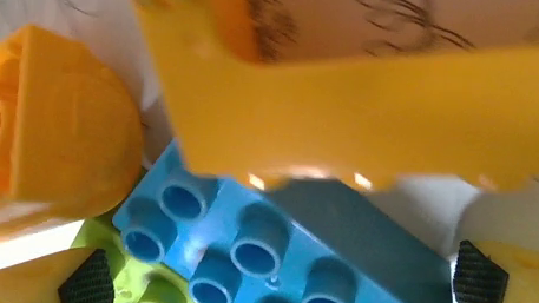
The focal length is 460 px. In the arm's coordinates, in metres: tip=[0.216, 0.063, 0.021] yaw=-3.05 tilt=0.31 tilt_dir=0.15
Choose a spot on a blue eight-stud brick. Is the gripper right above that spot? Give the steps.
Blue eight-stud brick: at (286, 272)
Spot straight below the gripper: (282, 264)
Error right in the image: about 0.002 m
Error up in the image: about 0.003 m
Image right, in the arm's axes = (cos(yaw), sin(yaw)) = (cos(-3.05), sin(-3.05)) = (-0.996, -0.091)
Image up, in the arm's axes = (-sin(yaw), cos(yaw)) = (0.091, -0.996)
Move = error right * image right + error up * image up = 0.002 * (-0.996, -0.091) + 0.003 * (0.091, -0.996) = (-0.002, -0.003) m
Goal = tip + move = (0.216, 0.063) + (-0.002, -0.003) = (0.214, 0.060) m
Length of the move = sqrt((-0.002)^2 + (-0.003)^2) = 0.004 m
Lined up (within 0.02 m)? 0.004 < 0.02, so yes
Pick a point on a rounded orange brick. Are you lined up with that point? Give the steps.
Rounded orange brick: at (15, 126)
Spot straight below the gripper: (282, 264)
Error right in the image: about -0.043 m
Error up in the image: about 0.034 m
Image right, in the arm's axes = (cos(yaw), sin(yaw)) = (cos(-3.05), sin(-3.05)) = (-0.996, -0.091)
Image up, in the arm's axes = (-sin(yaw), cos(yaw)) = (0.091, -0.996)
Move = error right * image right + error up * image up = -0.043 * (-0.996, -0.091) + 0.034 * (0.091, -0.996) = (0.046, -0.030) m
Goal = tip + move = (0.216, 0.063) + (0.046, -0.030) = (0.262, 0.033) m
Length of the move = sqrt(0.046^2 + (-0.030)^2) = 0.055 m
Lined up (within 0.02 m)? 0.055 >= 0.02, so no
